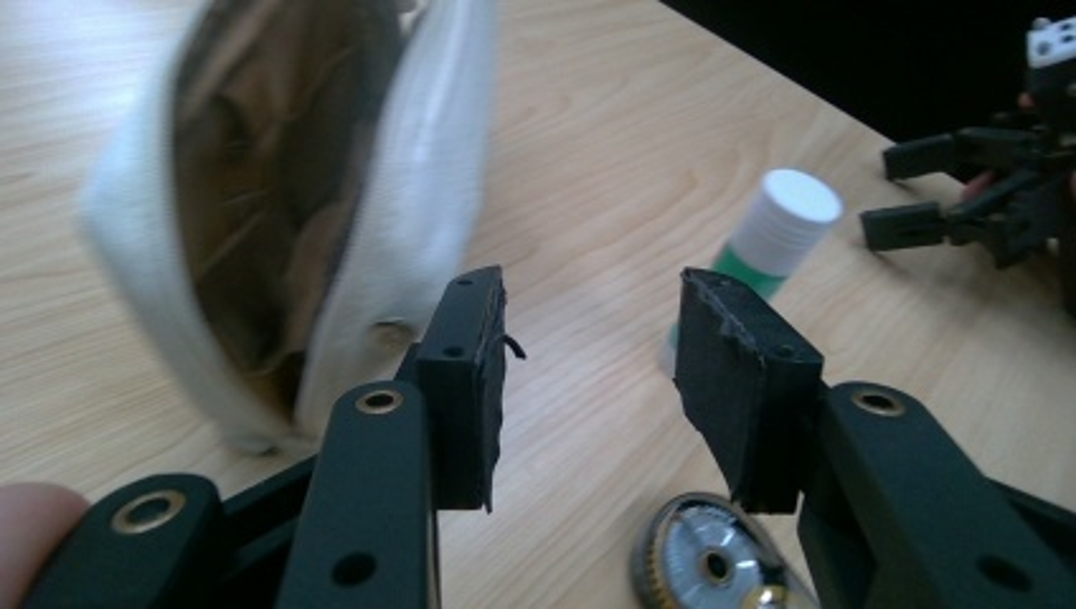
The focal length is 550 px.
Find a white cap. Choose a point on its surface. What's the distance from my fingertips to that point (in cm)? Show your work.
Where the fingertips would meet: pixel (587, 314), depth ≈ 11.2 cm
White cap: pixel (798, 209), depth ≈ 16.7 cm
Ahead = object depth - fingertip depth = 16.7 - 11.2 = 5.5 cm
Right of the fingertips ≈ 6.9 cm
Down from the fingertips ≈ -3.1 cm
Distance = sqrt(ahead^2 + right^2 + down^2) = sqrt(5.5^2 + 6.9^2 + (-3.1)^2) = 9.4 cm
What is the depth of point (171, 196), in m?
0.122
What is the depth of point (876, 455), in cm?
6.1
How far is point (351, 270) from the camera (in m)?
0.124
